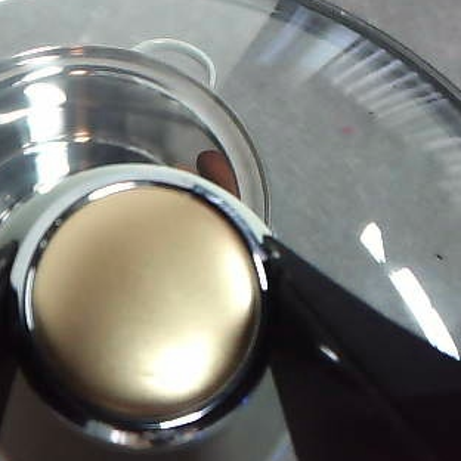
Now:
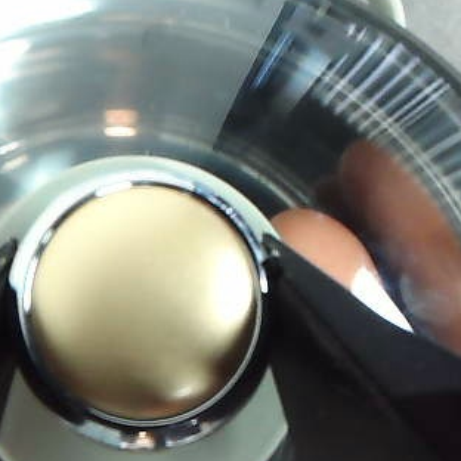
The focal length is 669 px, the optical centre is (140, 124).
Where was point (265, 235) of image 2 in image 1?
on the gripper
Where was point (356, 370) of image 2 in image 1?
on the gripper
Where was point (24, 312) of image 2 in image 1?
moved
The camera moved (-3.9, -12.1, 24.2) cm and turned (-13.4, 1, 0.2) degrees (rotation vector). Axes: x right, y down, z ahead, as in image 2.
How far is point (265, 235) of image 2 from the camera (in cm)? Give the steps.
Same point in image 1: it moves with the camera, so can't triangulate
Estimated depth ≈ 11.8 cm
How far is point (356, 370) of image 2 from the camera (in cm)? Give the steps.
Same point in image 1: it moves with the camera, so can't triangulate
Estimated depth ≈ 8.3 cm
